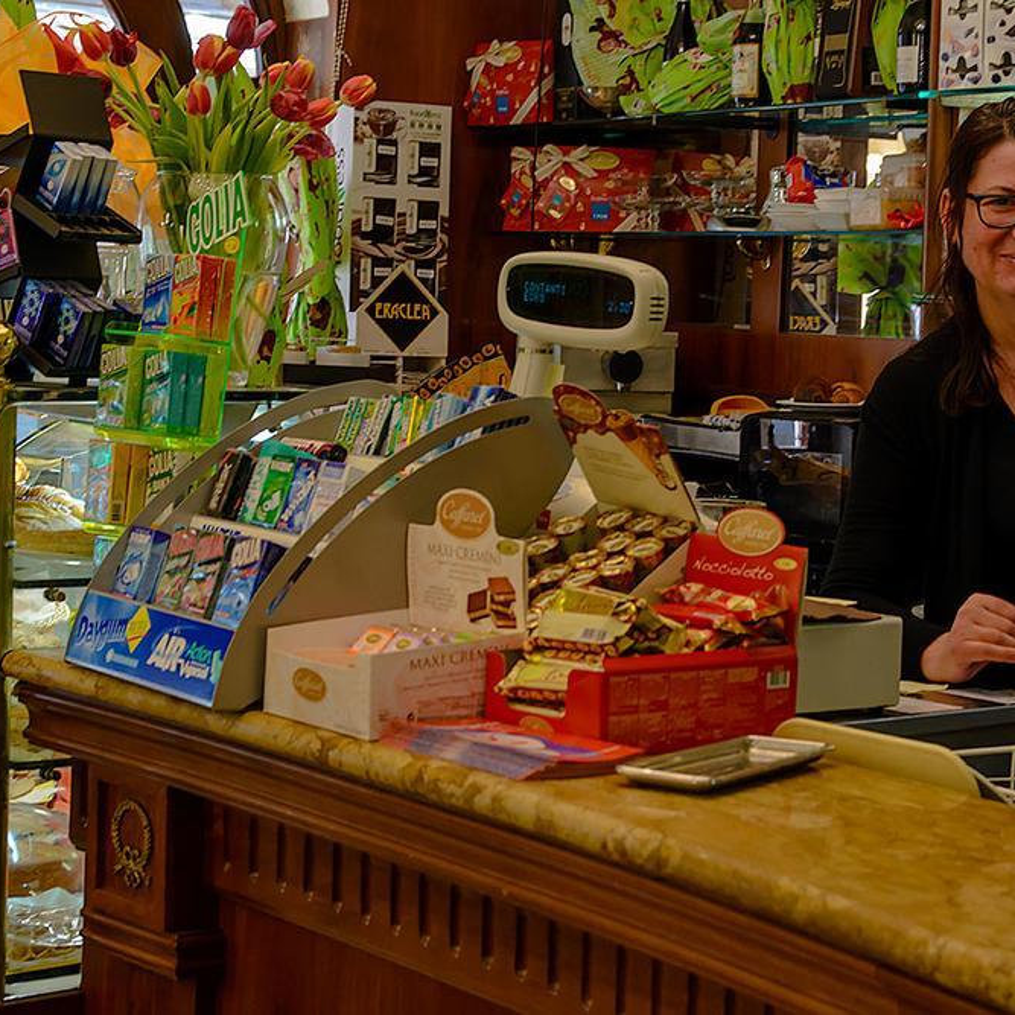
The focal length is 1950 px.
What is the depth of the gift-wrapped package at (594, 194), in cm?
584.0
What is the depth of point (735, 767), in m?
1.639
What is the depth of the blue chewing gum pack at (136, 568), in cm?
208.8
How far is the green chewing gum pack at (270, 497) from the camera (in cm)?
204.1
